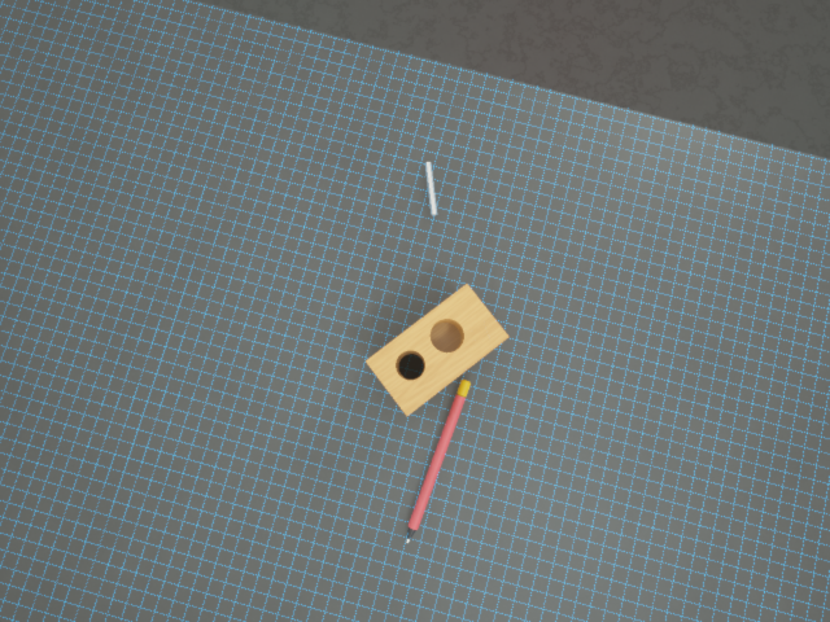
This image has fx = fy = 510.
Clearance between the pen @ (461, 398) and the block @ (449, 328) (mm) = 6
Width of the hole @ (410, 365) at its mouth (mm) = 20
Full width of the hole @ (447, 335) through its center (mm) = 23
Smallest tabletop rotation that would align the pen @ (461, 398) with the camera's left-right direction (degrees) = 69
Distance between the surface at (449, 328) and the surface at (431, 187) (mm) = 118
